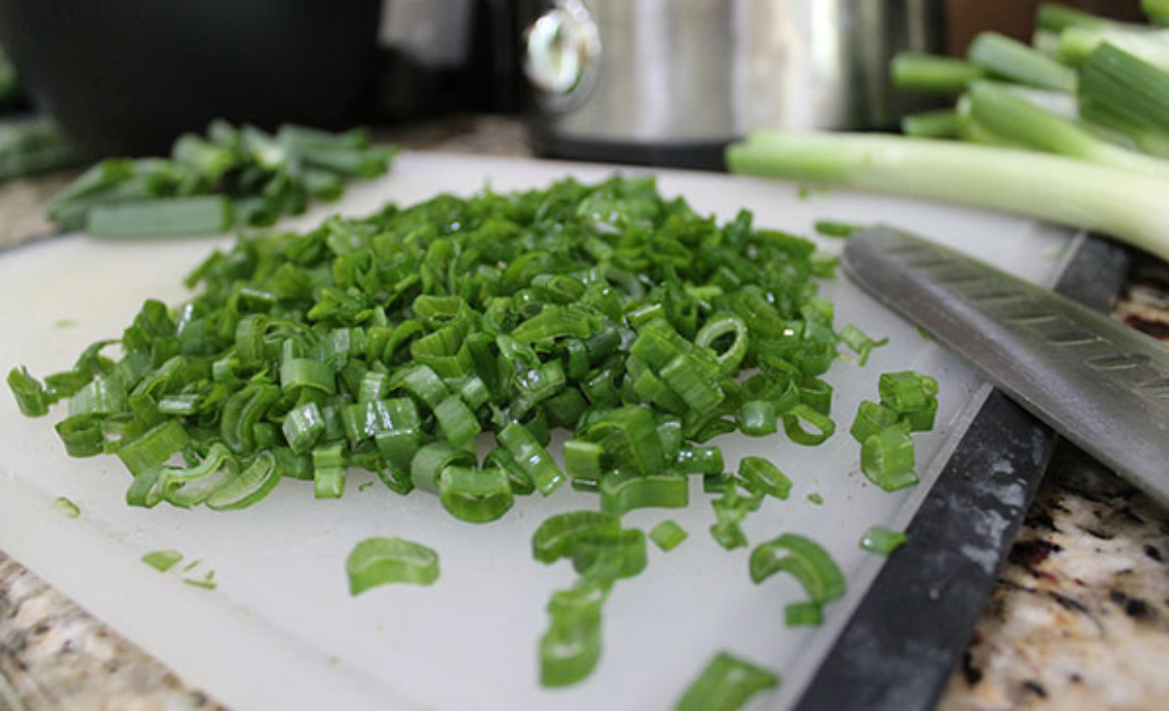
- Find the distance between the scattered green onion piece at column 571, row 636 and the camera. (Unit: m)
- 0.186 meters
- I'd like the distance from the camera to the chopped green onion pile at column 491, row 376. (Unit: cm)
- 23.5 centimeters
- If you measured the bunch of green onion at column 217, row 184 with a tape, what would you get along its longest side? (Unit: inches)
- 3.9 inches
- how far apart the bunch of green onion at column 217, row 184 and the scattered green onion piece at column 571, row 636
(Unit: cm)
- 25.4 centimeters
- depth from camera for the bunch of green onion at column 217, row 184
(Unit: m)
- 0.398 meters
